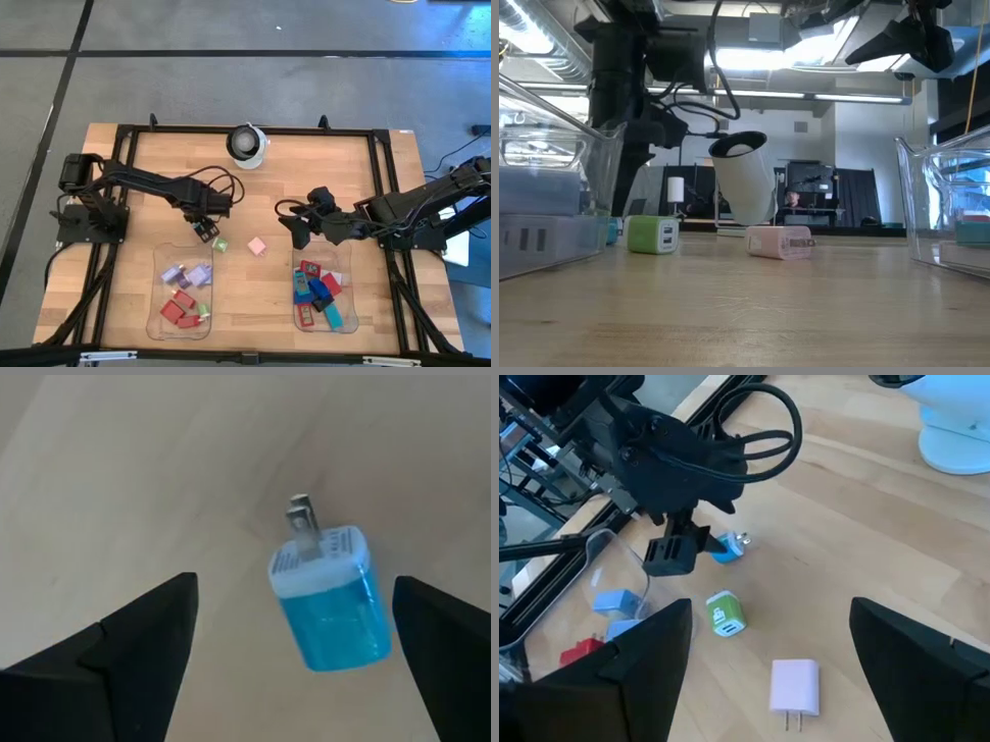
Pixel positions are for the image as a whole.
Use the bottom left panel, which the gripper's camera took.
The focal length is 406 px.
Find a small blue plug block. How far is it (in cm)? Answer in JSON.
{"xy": [332, 610], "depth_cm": 11.4}
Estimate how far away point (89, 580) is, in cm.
15.3
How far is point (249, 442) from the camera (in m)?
0.131
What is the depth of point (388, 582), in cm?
14.1
